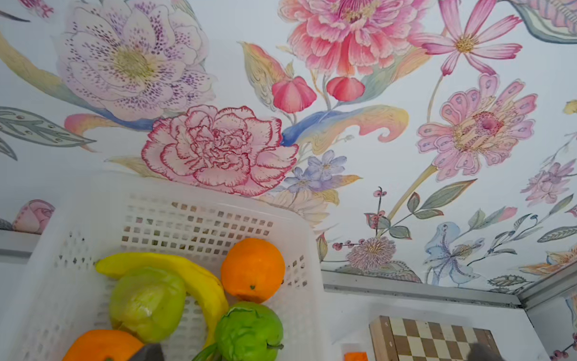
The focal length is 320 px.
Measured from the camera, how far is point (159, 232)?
0.398 meters

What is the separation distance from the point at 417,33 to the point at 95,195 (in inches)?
13.43

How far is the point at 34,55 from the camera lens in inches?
10.68

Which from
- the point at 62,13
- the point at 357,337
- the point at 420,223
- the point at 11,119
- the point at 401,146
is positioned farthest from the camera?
the point at 420,223

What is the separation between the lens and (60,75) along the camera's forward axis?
0.285 meters

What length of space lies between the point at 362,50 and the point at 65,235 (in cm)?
30.7

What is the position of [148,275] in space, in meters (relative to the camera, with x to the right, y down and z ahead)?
(-0.140, 0.090, 0.340)

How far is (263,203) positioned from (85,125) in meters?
0.198

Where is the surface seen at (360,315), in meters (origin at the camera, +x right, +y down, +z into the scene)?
(0.113, 0.195, 0.487)

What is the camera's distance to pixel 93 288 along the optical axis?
1.210ft

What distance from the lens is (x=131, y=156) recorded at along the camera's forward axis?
1.147 feet

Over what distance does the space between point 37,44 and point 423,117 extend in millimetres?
358

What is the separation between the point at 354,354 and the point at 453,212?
0.251 meters

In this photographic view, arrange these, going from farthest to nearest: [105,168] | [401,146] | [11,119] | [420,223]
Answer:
[420,223]
[401,146]
[105,168]
[11,119]

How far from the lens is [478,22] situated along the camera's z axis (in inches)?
10.96

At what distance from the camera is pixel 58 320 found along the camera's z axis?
12.01 inches

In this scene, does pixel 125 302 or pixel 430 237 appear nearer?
pixel 125 302

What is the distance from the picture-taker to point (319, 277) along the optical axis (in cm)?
37.2

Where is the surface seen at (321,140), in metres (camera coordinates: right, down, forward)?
(0.040, -0.042, 0.362)

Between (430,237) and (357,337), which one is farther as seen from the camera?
(430,237)

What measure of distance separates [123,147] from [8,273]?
0.555 feet

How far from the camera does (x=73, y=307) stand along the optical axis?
33.6 cm

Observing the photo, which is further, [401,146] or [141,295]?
[401,146]
